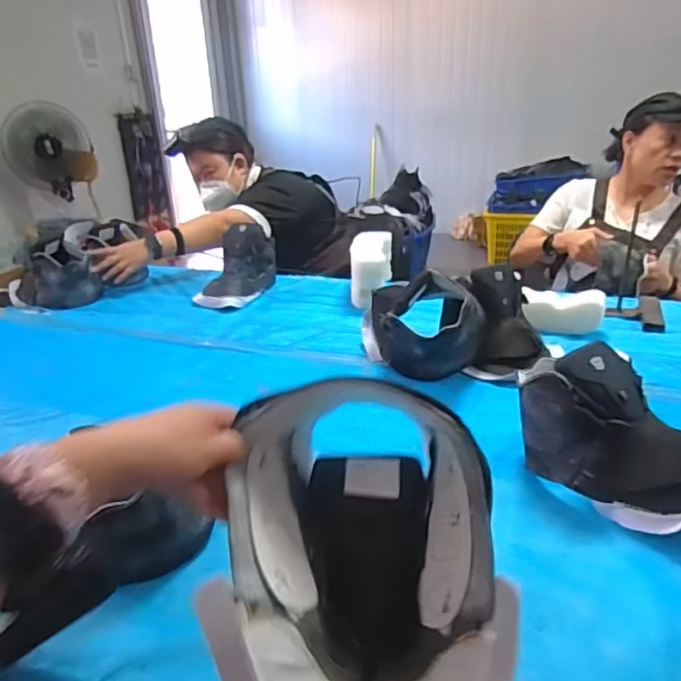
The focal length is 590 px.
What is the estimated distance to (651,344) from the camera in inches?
44.28

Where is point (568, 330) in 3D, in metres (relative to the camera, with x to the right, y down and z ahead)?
(0.449, -0.016, 1.172)

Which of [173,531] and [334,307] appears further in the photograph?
[334,307]

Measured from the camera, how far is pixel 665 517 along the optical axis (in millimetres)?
646

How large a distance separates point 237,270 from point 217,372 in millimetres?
416

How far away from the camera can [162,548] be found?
62.0 centimetres

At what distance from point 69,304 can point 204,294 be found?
1.275ft

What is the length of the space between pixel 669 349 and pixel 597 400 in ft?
1.698

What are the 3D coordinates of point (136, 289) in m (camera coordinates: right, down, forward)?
(-0.554, -0.132, 1.610)

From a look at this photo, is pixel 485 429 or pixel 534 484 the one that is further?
pixel 485 429

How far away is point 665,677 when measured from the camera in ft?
1.615

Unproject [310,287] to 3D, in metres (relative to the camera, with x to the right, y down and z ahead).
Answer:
(-0.079, -0.132, 1.536)

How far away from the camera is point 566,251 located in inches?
63.50

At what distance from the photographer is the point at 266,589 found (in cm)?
37.6

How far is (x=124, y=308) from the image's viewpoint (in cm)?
147.6

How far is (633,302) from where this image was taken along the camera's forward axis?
1.291 m

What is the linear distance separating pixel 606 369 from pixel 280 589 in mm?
521

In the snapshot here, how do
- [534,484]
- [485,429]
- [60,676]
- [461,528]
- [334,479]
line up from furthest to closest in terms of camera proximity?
[485,429], [534,484], [60,676], [334,479], [461,528]

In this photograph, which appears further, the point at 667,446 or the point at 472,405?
the point at 472,405

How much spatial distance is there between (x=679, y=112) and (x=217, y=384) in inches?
53.30

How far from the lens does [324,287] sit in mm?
1535

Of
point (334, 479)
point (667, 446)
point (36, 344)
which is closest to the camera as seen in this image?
point (334, 479)

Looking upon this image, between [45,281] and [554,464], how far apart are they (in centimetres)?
126.6
